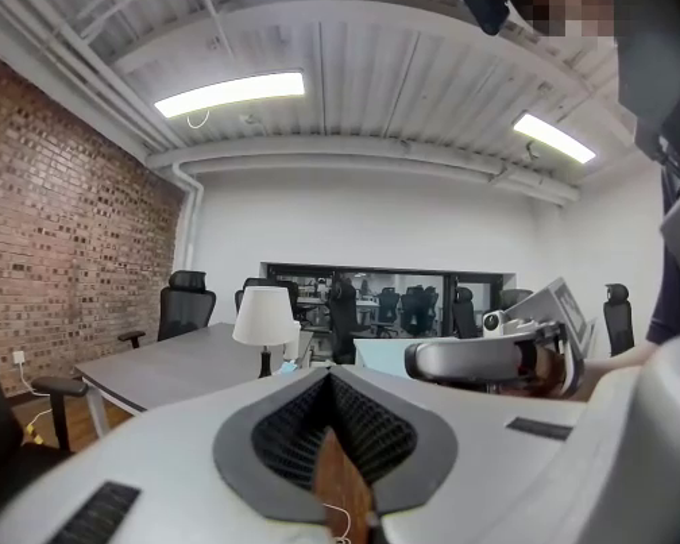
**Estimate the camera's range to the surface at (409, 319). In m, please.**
Approx. 2.706 metres

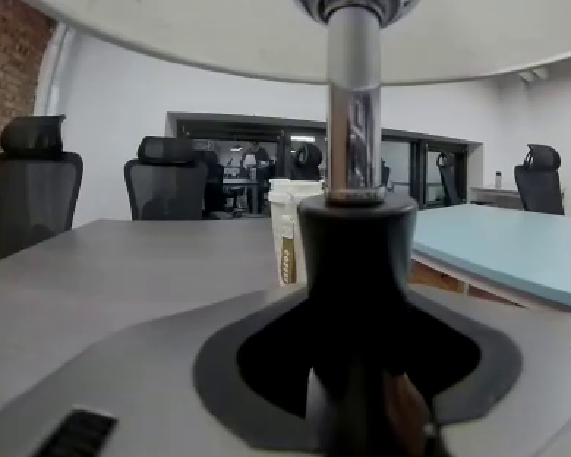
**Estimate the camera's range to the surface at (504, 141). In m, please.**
Approx. 1.986 metres

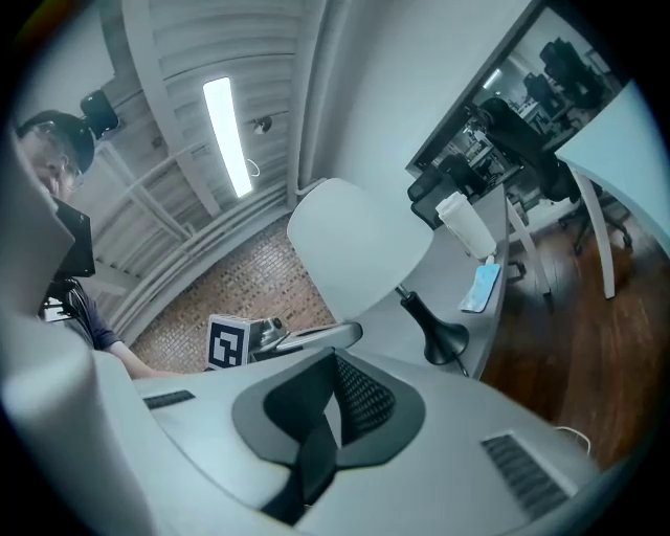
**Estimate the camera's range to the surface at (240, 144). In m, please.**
Approx. 1.029 metres

